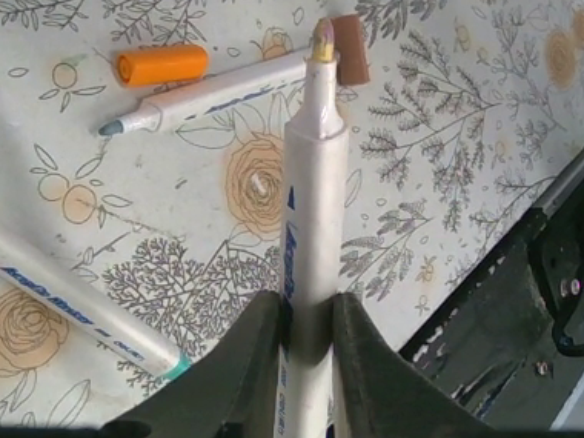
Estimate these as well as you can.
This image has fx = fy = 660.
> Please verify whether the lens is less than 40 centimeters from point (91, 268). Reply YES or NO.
YES
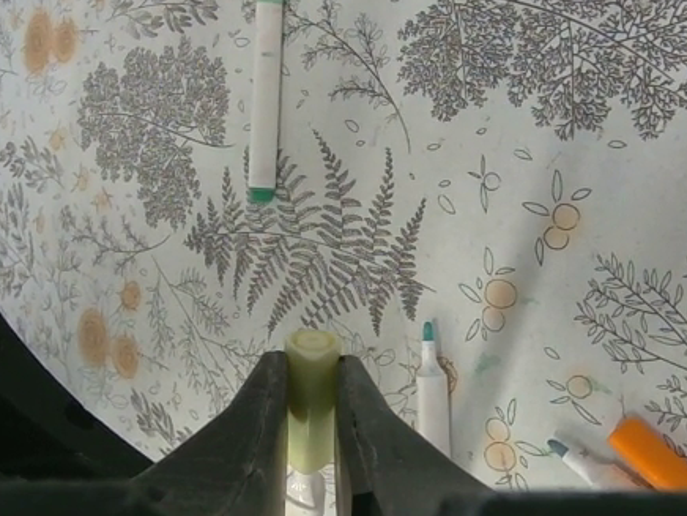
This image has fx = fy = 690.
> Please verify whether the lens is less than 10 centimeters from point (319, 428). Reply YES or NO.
NO
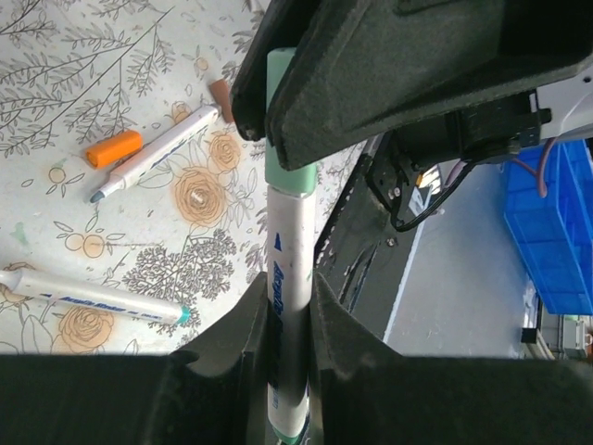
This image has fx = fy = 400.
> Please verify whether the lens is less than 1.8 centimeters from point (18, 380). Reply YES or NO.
NO
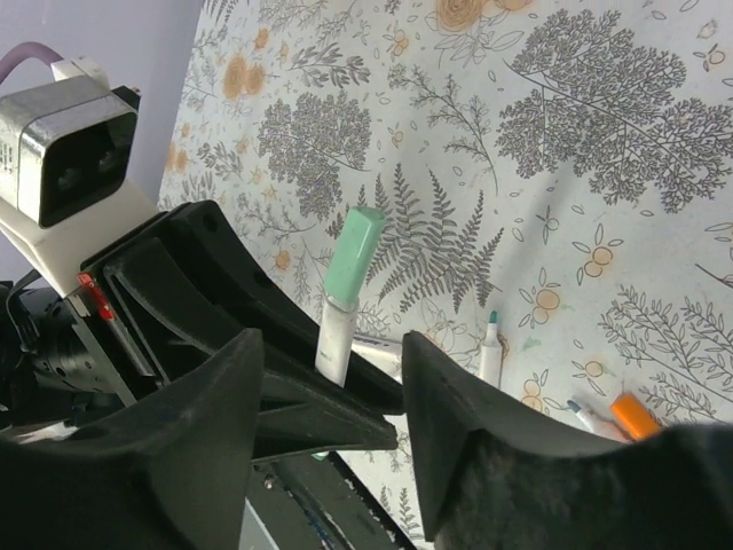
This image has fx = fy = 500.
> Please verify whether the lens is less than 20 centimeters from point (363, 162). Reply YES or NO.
NO
